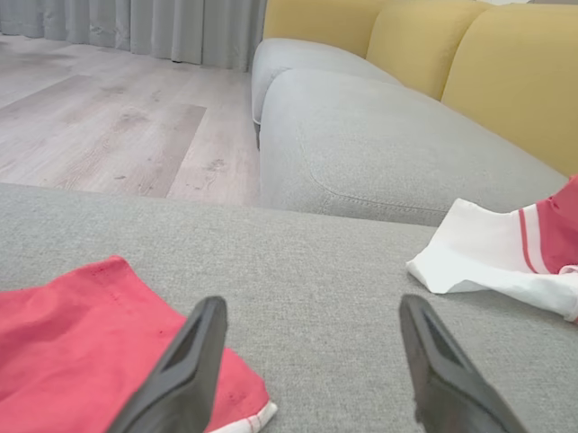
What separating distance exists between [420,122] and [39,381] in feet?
2.79

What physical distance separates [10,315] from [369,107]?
856 mm

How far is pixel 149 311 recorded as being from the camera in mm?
219

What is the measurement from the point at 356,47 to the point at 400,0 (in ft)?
1.18

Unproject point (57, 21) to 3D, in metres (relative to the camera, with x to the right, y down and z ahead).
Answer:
(-1.621, -1.367, 3.313)

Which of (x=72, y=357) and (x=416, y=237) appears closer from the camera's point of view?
(x=72, y=357)

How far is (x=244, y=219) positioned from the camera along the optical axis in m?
0.37

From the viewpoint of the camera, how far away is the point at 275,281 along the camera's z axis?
27.0 cm

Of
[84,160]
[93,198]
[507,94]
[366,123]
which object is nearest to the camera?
[93,198]

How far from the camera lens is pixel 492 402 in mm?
71

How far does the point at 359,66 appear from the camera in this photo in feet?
6.12

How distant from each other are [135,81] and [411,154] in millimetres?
2209

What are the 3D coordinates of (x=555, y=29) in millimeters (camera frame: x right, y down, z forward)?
(626, -440, 1046)

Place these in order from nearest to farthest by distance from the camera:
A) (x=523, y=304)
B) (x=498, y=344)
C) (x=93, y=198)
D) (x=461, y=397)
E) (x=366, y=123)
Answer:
(x=461, y=397), (x=498, y=344), (x=523, y=304), (x=93, y=198), (x=366, y=123)

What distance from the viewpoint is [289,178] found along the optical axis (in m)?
0.69

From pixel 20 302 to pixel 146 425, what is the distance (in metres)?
0.18

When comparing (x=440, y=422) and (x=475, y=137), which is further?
(x=475, y=137)

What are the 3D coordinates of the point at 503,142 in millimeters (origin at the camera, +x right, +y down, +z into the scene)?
(471, -162, 964)

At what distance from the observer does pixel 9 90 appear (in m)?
1.98

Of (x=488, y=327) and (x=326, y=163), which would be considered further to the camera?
(x=326, y=163)

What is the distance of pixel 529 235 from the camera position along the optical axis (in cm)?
32.4

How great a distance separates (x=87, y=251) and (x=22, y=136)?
4.804 feet

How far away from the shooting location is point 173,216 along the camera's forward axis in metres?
0.35
